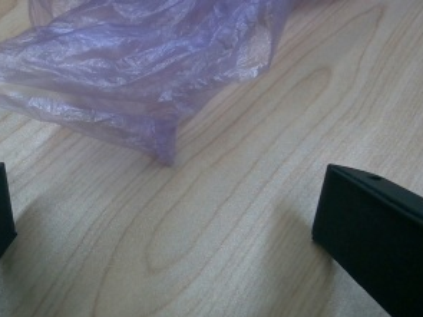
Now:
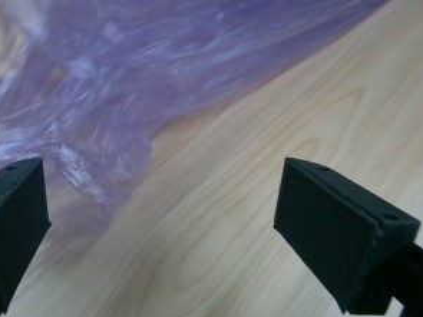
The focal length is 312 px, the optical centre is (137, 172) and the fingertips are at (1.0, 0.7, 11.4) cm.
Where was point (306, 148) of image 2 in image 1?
[316, 78]
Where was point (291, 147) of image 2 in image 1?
[298, 76]
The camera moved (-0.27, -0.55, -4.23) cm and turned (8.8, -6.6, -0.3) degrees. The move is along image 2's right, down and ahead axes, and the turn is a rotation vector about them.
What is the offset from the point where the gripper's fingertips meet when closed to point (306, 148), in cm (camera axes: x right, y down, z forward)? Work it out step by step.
Same point in image 1: (316, 78)
Lens distortion: small
Corrected for the turn = (316, 78) rotated by (-8.8, 6.6, 0.3) degrees = (360, 124)
Disparity in x = 360 − 306 = 54 px
Pixels from centre = 360 − 137 = 223 px
Depth = (focal length × move right − pixels from centre × move ahead) / disparity = (312 × (-0.27) − 223 × (-4.23)) / 54 = (-84.24 − (-943.29)) / 54 = 859.05 / 54 = 15.9 cm
Right of the camera = (x − centre x) × depth / focal length = (306 − 137) × 15.9 / 312 = 8.6 cm
Down from the camera = (y − centre y) × depth / focal length = (148 − 172) × 15.9 / 312 = -1.2 cm
Offset = (right, down, depth) − fingertips = (8.6, -1.2, 15.9) − (1.0, 0.7, 11.4) = (7.6, -1.9, 4.5) cm
Between the fingers? no
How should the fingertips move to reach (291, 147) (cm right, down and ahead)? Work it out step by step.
Same point in image 1: (298, 76)
Lens distortion: small
Corrected for the turn = (298, 76) rotated by (-8.8, 6.6, 0.3) degrees = (340, 123)
Disparity in x = 340 − 291 = 49 px
Pixels from centre = 340 − 137 = 203 px
Depth = (focal length × move right − pixels from centre × move ahead) / disparity = (312 × (-0.27) − 203 × (-4.23)) / 49 = (-84.24 − (-858.69)) / 49 = 774.45 / 49 = 15.8 cm
Right of the camera = (x − centre x) × depth / focal length = (291 − 137) × 15.8 / 312 = 7.8 cm
Down from the camera = (y − centre y) × depth / focal length = (147 − 172) × 15.8 / 312 = -1.3 cm
Offset = (right, down, depth) − fingertips = (7.8, -1.3, 15.8) − (1.0, 0.7, 11.4) = (6.8, -2.0, 4.4) cm
Between the fingers? no
